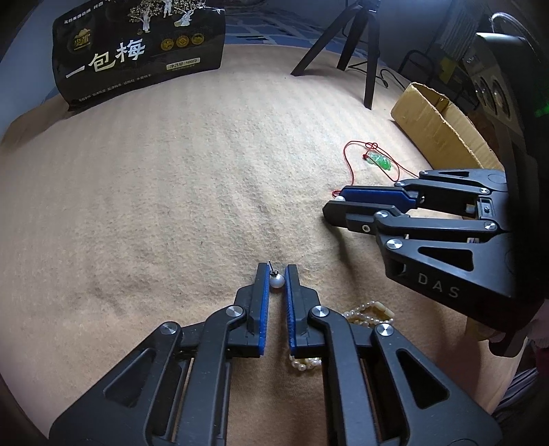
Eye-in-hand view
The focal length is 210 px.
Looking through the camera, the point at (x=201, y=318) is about 10 cm away.
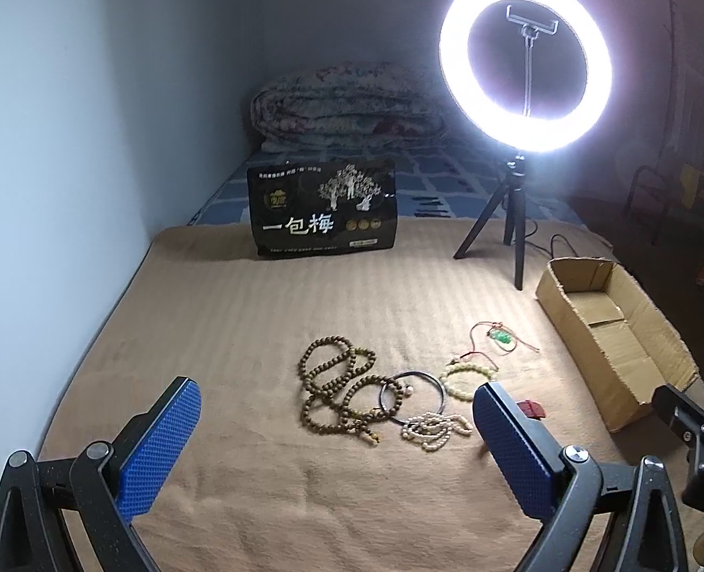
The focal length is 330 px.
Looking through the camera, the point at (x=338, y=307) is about 45 cm away.
